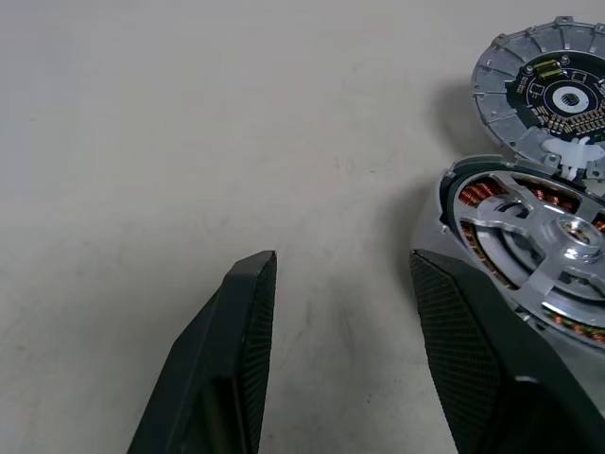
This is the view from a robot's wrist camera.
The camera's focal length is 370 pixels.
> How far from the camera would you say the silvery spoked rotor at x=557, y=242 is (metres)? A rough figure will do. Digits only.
0.13
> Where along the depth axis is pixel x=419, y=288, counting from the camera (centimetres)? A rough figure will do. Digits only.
11
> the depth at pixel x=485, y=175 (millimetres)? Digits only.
146
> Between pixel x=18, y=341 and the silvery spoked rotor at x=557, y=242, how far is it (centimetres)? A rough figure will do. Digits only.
19
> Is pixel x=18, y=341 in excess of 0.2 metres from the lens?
No
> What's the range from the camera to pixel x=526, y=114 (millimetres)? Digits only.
173
